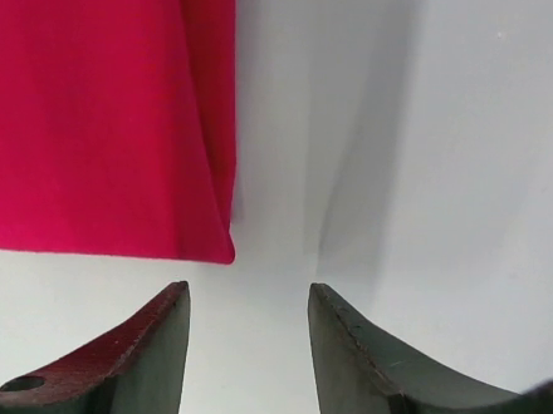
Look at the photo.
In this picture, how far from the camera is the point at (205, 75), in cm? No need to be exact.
That's 13 centimeters.
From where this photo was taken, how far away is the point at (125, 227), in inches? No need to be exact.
That's 6 inches.
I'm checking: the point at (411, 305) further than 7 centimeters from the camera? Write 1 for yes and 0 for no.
1
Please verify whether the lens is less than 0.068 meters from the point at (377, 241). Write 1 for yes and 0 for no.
0
